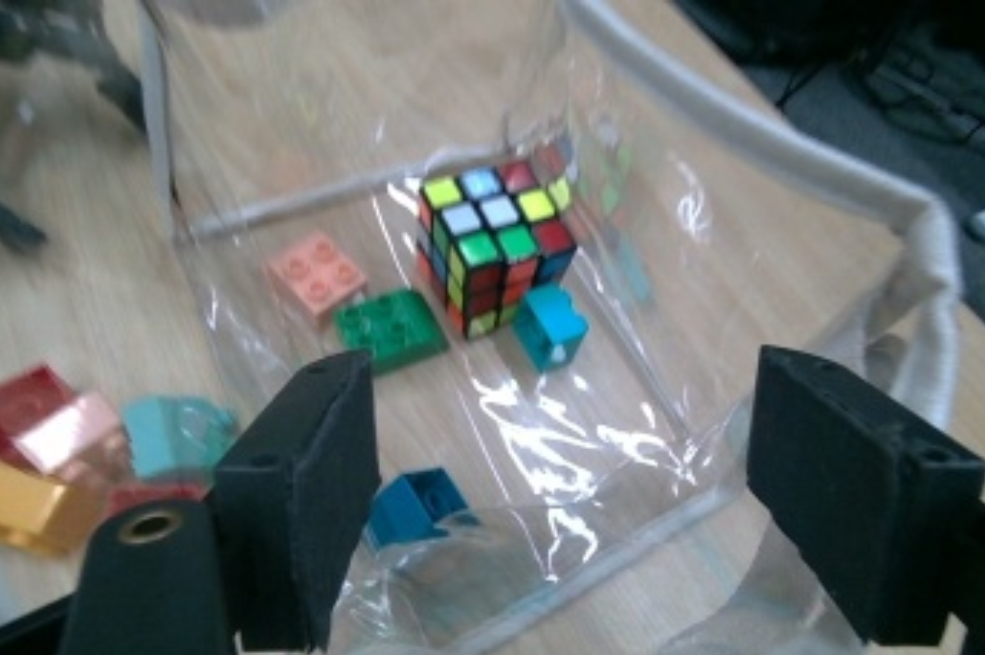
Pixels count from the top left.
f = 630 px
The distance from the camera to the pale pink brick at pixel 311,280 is 29.6 cm.
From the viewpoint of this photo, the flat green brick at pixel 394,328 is 29.1 cm away.
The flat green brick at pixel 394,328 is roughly 4.4 cm across.
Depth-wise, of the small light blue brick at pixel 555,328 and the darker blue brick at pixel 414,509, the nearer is the darker blue brick.
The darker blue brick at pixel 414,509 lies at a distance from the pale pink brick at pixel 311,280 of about 12.3 cm.
